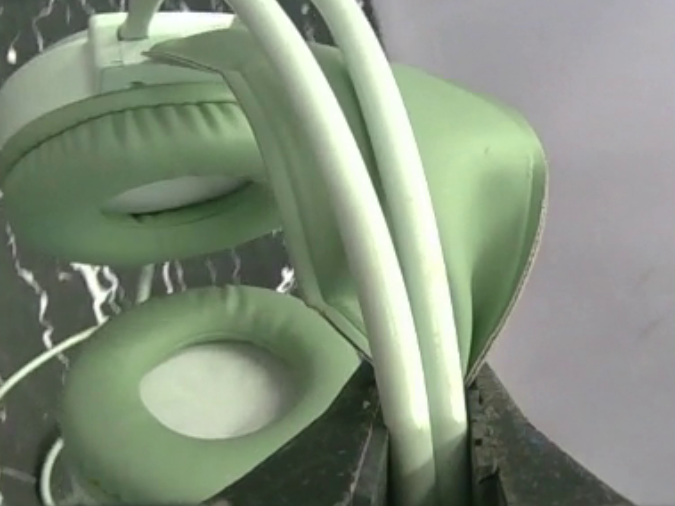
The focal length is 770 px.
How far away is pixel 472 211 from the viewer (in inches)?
5.20

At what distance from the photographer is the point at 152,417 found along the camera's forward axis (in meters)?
0.243

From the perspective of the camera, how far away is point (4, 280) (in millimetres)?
432

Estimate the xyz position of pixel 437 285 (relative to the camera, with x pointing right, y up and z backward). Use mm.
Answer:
(15, -5, -113)

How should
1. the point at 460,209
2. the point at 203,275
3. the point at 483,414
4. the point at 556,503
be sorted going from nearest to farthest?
1. the point at 556,503
2. the point at 483,414
3. the point at 460,209
4. the point at 203,275

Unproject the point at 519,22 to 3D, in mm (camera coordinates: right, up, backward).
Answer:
(177, 224, -735)

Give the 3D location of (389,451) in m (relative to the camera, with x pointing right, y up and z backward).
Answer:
(0.007, -0.028, -0.106)

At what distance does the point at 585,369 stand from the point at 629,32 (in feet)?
1.077

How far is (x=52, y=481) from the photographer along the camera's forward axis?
425 mm

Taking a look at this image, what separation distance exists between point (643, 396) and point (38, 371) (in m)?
0.546

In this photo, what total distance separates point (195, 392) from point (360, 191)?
156mm

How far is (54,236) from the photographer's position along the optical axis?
0.773 feet

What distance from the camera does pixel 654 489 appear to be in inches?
28.76

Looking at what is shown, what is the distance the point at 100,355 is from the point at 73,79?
0.093 m

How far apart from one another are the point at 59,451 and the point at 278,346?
0.224m

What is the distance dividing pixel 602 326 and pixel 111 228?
23.63 inches

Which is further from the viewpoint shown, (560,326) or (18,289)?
(560,326)

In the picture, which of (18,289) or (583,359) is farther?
(583,359)

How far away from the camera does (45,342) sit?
442 millimetres

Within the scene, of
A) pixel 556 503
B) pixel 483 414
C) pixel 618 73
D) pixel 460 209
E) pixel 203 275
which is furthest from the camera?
pixel 618 73

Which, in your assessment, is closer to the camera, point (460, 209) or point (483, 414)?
point (483, 414)

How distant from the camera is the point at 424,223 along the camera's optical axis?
116 mm

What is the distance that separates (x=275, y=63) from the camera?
0.128 meters
